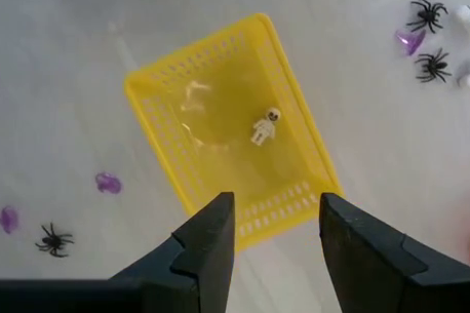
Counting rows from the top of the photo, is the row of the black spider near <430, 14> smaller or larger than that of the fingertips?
smaller
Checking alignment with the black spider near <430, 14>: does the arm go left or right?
right
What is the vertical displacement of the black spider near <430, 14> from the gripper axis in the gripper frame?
6.9cm up
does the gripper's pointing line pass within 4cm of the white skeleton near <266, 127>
yes
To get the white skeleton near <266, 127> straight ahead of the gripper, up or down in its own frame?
down
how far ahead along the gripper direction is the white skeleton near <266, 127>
approximately 18.0cm
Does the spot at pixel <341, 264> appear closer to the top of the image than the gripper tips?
no
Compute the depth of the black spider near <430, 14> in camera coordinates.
approximately 28.7cm
